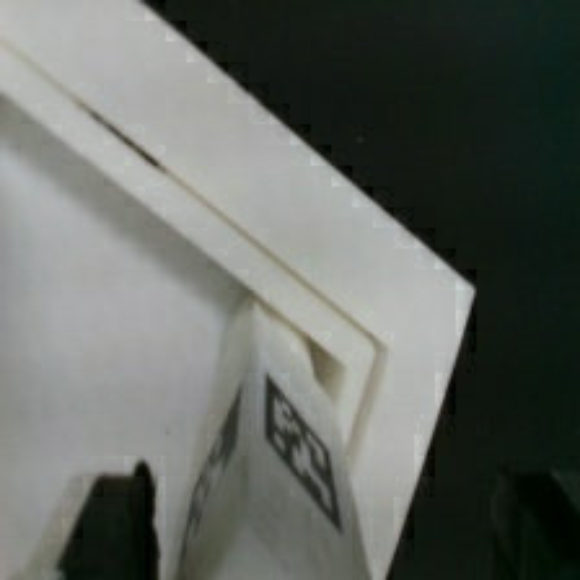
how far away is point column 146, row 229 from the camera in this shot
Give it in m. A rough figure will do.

0.14 m

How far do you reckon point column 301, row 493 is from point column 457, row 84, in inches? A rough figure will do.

4 in

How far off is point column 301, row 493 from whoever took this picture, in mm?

77 mm

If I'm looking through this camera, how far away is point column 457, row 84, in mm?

144 mm

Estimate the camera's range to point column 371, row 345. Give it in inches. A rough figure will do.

5 in

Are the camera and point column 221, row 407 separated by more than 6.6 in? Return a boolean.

false

